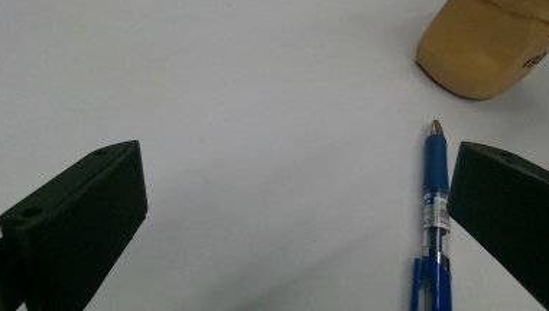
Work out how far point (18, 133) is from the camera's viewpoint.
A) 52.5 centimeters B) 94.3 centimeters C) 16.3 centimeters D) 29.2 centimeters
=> C
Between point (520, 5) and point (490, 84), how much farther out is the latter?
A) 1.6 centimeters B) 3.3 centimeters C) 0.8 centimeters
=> B
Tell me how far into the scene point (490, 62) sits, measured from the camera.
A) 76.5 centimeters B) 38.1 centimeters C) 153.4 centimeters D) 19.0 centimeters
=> D
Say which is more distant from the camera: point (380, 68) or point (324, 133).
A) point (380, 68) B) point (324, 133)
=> A
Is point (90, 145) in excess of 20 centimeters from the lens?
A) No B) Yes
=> A
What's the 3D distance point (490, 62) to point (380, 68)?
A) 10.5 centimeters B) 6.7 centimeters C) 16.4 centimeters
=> B
